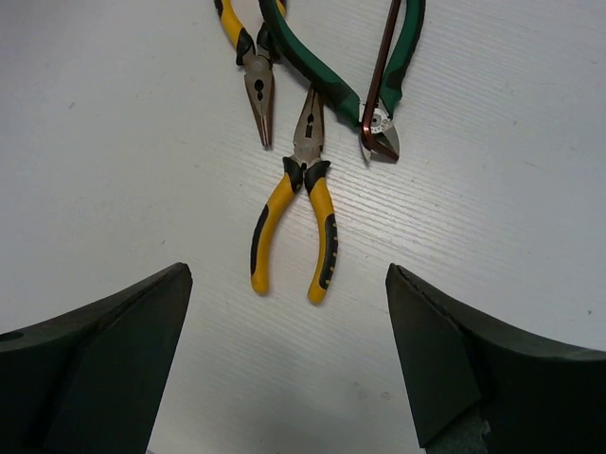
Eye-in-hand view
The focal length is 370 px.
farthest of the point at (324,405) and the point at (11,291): The point at (11,291)
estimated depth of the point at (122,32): 30.6 cm
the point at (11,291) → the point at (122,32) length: 22.7 cm
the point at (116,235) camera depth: 28.0 cm
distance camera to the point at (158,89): 29.4 cm
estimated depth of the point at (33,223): 29.1 cm
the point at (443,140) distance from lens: 25.8 cm
